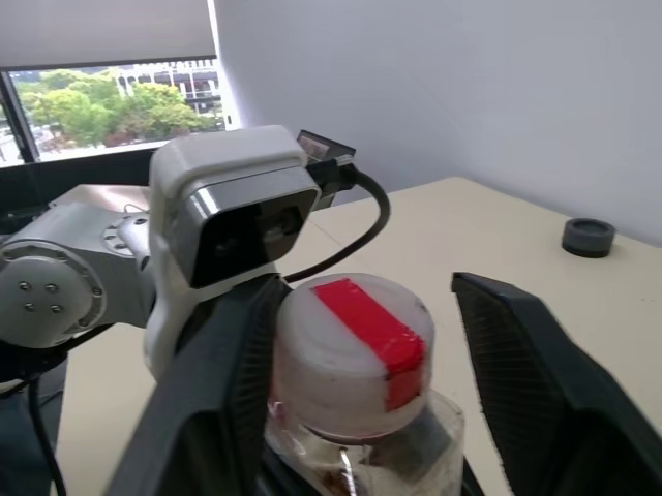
Question: Guess how far the cap at (352, 350) is from the lens. A rough figure will do. Use a full sentence.
Answer: The range from the camera to the cap at (352, 350) is 8 centimeters.

Question: Which one is less deep in the scene, the spot at pixel (89, 244) or the spot at pixel (498, 187)? Use a full sentence.
Answer: Weighing the spot at pixel (89, 244) against the spot at pixel (498, 187) for camera distance, the nearer is the spot at pixel (89, 244).

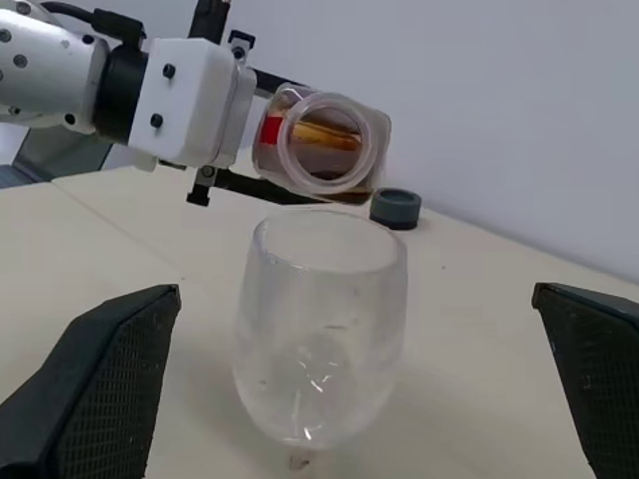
Question: Guess how far the small dark round cap at (396, 207) is from the lens. A rough figure will do. Use a full sentence.
Answer: The range from the camera to the small dark round cap at (396, 207) is 65 centimeters.

Question: Which one is less deep in the scene, the little reddish-brown drink at (324, 136) or the spot at pixel (61, 119)? Use a full sentence.
Answer: Weighing the little reddish-brown drink at (324, 136) against the spot at pixel (61, 119) for camera distance, the nearer is the little reddish-brown drink at (324, 136).

